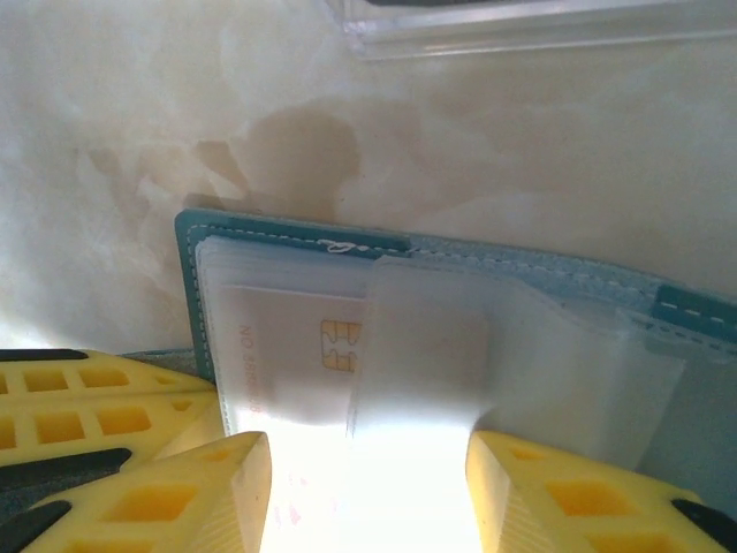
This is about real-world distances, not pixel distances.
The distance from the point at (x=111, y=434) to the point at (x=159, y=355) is 4.4 cm.
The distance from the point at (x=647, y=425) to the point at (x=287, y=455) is 7.7 cm.
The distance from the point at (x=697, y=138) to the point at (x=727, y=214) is 1.2 cm.
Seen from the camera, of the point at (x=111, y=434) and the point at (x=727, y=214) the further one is the point at (x=111, y=434).
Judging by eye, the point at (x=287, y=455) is 11.0 cm from the camera.
